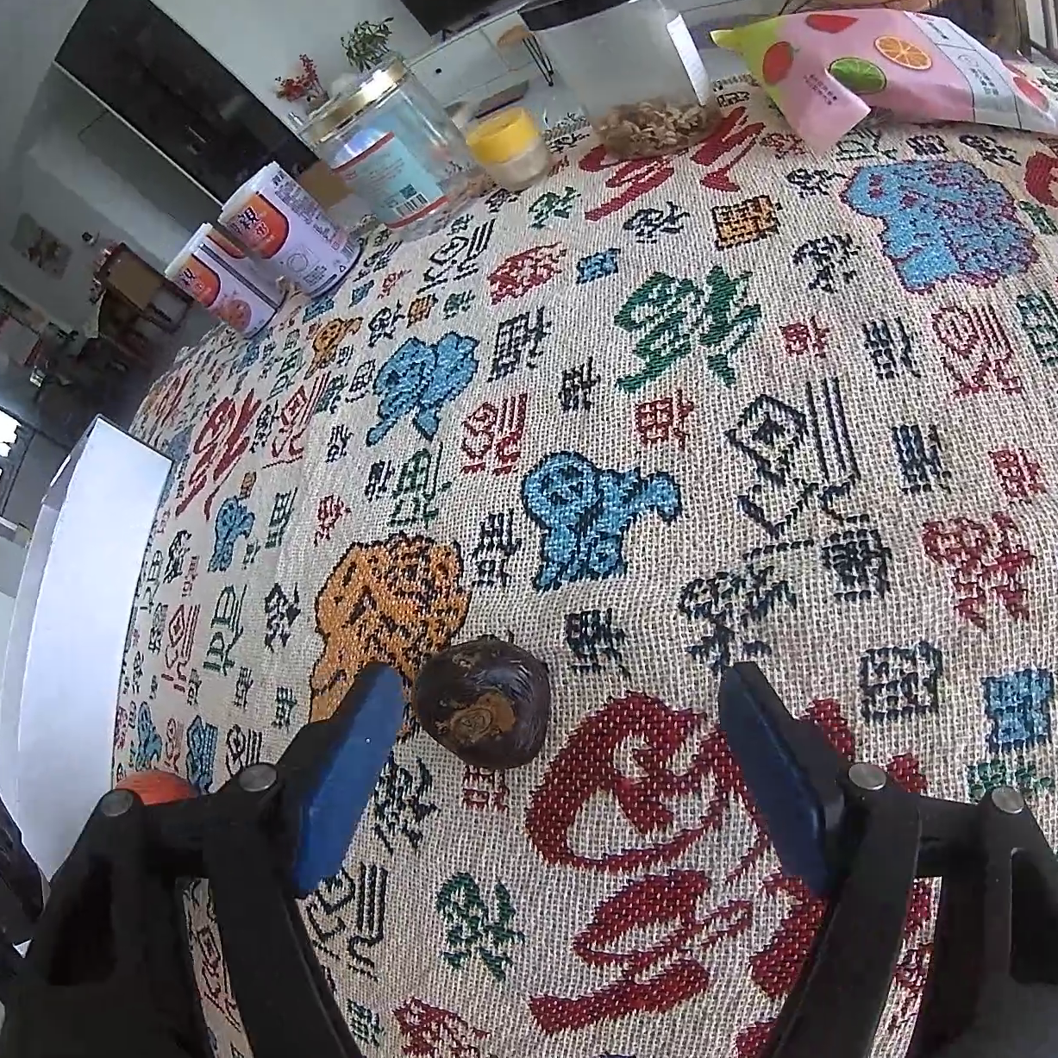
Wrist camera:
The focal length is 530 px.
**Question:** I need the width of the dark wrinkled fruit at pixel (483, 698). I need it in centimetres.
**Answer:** roughly 4 centimetres

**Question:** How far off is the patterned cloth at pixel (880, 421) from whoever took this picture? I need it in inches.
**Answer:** 6 inches.

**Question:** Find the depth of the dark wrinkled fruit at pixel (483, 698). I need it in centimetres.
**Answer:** It's 15 centimetres away.

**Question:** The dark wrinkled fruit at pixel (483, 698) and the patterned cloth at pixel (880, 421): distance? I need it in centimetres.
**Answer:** 15 centimetres

